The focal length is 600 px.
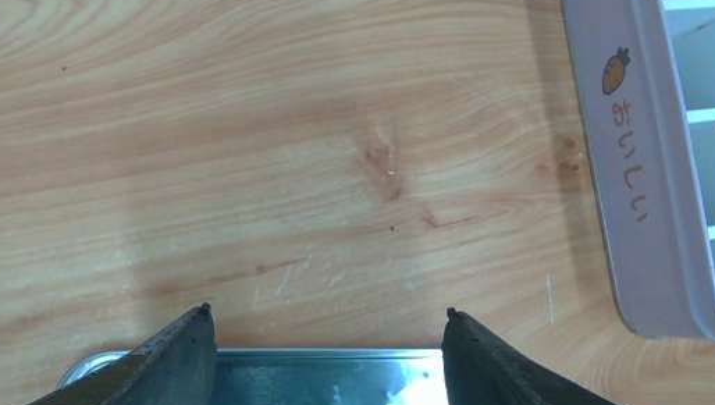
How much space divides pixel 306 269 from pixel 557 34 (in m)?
0.163

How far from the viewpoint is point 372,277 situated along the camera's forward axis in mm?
254

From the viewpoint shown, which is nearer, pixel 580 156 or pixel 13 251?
pixel 13 251

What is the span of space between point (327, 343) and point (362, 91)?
11.0 cm

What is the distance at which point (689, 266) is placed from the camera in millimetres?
233

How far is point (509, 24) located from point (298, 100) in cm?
10.7

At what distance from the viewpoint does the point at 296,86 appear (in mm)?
261

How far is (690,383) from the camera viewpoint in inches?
10.99

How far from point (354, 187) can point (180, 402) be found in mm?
161

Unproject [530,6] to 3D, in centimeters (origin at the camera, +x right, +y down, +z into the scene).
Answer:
(8.1, -9.1, 29.3)

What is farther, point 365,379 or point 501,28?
point 501,28

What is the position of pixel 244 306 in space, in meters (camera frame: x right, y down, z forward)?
(-0.046, 0.043, 0.240)

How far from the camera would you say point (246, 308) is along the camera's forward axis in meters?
0.240

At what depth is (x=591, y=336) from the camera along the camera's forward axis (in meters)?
0.272

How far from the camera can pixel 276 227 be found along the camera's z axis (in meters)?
0.249

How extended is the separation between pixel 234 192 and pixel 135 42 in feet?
0.242

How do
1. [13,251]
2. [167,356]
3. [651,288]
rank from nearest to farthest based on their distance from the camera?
[167,356]
[13,251]
[651,288]

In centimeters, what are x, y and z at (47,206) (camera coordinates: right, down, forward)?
(-12.1, 0.2, 23.0)

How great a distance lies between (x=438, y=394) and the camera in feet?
0.818

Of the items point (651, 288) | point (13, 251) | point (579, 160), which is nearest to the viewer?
point (13, 251)

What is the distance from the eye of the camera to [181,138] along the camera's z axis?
24.6 centimetres

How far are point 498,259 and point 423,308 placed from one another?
0.041 meters

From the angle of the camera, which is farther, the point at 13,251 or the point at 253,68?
the point at 253,68
